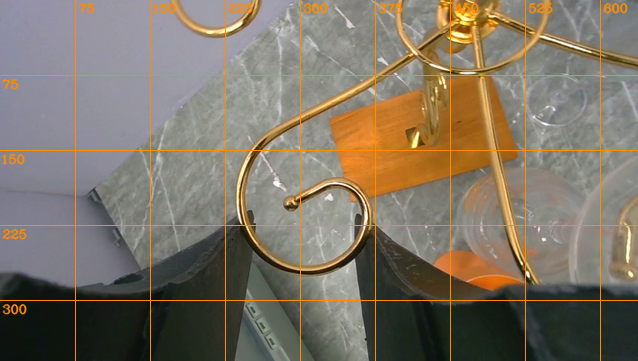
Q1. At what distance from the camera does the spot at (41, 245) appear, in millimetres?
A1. 460

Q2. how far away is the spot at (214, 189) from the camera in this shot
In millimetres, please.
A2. 507

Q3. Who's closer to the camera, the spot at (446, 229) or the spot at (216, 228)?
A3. spot at (446, 229)

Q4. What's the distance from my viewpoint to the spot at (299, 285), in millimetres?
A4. 466

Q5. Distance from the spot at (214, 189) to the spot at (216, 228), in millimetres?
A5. 60

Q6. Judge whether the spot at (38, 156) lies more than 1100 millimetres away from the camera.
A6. No.

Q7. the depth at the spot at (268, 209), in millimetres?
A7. 484

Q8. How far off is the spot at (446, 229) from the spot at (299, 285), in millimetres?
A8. 218

